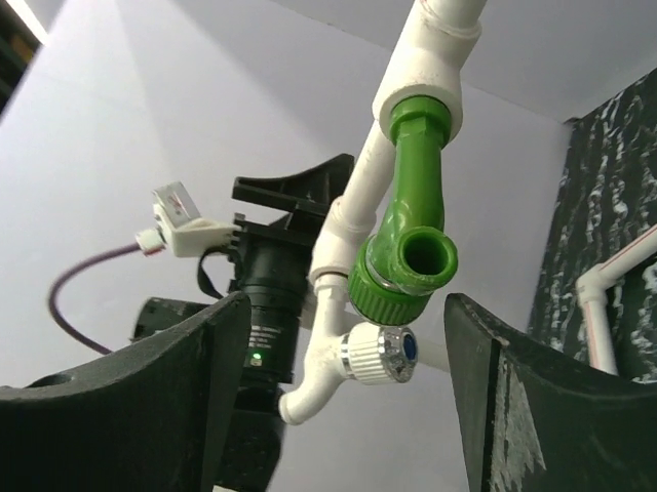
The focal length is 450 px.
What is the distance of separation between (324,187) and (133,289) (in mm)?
462

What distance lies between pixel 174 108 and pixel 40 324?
40.3cm

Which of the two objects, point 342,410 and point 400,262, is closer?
point 400,262

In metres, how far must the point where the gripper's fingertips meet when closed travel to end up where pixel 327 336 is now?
0.137

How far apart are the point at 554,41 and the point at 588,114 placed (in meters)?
0.171

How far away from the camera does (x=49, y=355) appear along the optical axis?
698mm

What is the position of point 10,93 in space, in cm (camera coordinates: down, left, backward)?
(-78.4, 162.7, -243.7)

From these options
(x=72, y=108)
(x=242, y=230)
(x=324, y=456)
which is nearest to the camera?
(x=242, y=230)

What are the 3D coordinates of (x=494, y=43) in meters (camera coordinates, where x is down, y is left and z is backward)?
(-0.349, -0.285, -0.741)

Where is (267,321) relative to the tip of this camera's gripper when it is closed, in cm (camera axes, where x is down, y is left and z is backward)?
(4.0, 5.3, -20.4)

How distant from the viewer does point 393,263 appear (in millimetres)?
141

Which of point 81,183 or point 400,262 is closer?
point 400,262

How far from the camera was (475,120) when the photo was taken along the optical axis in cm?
85.4

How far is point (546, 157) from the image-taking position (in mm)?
858

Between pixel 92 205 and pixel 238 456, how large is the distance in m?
0.557

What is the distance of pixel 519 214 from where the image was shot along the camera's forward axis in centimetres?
83.0

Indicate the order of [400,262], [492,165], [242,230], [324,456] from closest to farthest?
[400,262] < [242,230] < [324,456] < [492,165]

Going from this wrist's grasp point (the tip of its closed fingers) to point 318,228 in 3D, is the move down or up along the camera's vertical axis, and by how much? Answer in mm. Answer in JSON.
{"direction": "up", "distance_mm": 34}

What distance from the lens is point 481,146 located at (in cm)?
84.7

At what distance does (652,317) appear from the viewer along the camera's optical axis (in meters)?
0.478

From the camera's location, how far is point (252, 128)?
79.9 cm

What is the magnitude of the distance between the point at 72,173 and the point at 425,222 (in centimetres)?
75.7

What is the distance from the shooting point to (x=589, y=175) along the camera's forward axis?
2.313 feet

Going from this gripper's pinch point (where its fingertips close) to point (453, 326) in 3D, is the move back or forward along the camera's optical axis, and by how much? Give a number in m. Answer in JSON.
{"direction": "back", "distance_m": 0.019}

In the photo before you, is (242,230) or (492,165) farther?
(492,165)

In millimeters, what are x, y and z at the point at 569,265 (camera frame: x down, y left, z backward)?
(32, -384, -675)

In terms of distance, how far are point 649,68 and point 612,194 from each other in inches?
8.26
